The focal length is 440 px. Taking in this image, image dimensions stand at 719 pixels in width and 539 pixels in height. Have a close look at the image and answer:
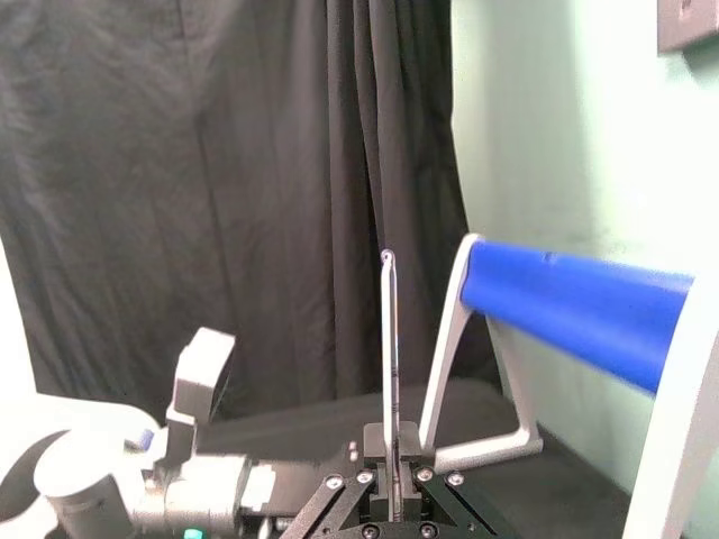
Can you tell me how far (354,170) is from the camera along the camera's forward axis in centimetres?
102.5

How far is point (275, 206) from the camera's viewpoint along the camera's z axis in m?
1.176

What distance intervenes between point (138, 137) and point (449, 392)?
1.051 metres

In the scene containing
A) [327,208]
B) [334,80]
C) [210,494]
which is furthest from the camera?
[327,208]

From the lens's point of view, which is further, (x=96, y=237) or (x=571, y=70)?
(x=96, y=237)

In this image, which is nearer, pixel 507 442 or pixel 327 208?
pixel 507 442

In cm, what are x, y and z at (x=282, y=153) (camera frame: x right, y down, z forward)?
(-21.1, -32.1, 114.7)

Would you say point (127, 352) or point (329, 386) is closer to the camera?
point (329, 386)

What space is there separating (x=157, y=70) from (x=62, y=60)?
278 mm

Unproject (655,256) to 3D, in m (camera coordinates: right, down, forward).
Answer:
(0.467, -0.032, 0.702)

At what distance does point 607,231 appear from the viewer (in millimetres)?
795

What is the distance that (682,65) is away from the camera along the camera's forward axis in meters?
0.615

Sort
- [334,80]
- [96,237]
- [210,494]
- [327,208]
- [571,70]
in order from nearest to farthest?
[210,494] < [571,70] < [334,80] < [327,208] < [96,237]

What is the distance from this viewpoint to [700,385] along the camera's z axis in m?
0.218

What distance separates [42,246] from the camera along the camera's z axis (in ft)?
4.178

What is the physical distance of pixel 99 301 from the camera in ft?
4.216

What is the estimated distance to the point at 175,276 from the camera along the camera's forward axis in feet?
4.096

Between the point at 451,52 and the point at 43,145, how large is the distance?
1.129 meters

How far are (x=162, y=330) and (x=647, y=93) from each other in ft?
4.165

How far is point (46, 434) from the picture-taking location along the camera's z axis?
13.76 inches

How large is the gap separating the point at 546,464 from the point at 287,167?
906 millimetres

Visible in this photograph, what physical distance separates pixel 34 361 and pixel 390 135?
1267mm

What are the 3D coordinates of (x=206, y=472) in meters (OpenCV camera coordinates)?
(-0.119, 0.148, 0.332)
